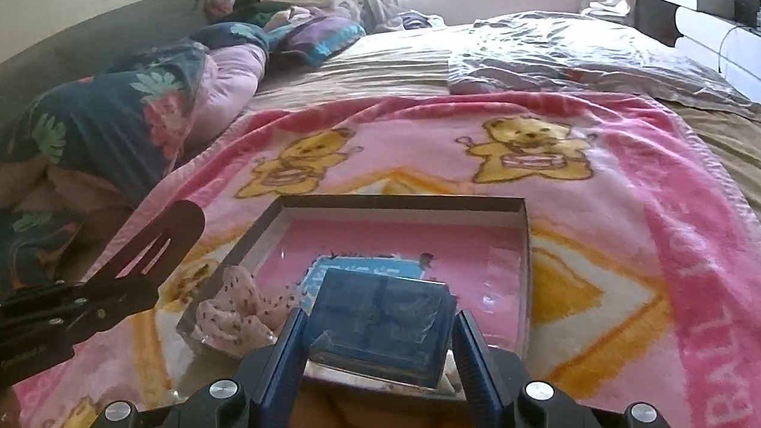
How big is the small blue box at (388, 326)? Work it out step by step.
Actual span ~ 4.1 cm
Endpoints: (312, 311), (448, 338)
Span in pixels = sqrt((448 - 312)**2 + (338 - 311)**2) = 139 px
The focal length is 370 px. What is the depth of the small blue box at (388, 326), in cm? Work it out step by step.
Distance = focal length * actual span / span in pixels = 370 * 4.1 / 139 = 10.9 cm
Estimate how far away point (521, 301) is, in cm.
29.7
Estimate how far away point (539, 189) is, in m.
0.425
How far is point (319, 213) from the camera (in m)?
0.459
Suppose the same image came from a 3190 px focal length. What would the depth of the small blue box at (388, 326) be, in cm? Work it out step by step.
Distance = focal length * actual span / span in pixels = 3190 * 4.1 / 139 = 94.1 cm
